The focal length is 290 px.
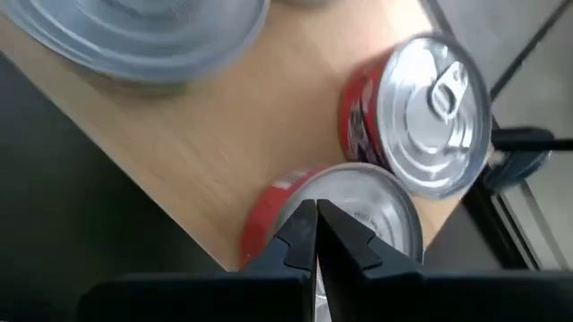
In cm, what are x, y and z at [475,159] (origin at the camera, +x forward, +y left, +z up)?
(15.5, -9.7, 0.1)

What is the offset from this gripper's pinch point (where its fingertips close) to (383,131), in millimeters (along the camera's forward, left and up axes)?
(19, -29, 32)

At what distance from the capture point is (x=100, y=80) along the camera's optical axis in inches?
4.37

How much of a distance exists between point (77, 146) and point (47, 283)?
0.218ft

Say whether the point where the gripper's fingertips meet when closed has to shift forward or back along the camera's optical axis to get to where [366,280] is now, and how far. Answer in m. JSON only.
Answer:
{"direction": "back", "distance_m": 0.053}

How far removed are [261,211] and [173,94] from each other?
6.3 cm

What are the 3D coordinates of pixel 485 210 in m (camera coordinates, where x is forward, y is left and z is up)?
(0.280, -0.185, -0.047)

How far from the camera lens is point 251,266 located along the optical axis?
61 mm

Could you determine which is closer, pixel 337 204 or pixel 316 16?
pixel 337 204

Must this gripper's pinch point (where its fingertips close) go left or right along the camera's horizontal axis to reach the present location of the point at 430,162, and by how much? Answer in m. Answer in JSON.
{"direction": "right", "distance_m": 0.055}

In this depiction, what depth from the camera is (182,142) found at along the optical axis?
12.4 cm

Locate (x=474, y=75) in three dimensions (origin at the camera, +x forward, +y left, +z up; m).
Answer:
(0.156, -0.097, 0.047)

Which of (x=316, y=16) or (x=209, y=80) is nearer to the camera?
(x=209, y=80)

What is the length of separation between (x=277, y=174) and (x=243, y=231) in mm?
31

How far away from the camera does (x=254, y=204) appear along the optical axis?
0.14m

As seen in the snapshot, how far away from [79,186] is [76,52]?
7.2 cm

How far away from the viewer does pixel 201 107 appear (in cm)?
12.8

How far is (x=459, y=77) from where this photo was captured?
150 mm

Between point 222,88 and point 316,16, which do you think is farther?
point 316,16

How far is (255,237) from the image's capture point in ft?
0.41

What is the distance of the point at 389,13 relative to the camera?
17.3 cm

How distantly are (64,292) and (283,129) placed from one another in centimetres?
13.2

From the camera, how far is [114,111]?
11.3 cm

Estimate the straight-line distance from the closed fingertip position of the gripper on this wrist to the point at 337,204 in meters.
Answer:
0.02

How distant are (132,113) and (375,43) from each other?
5.25 inches
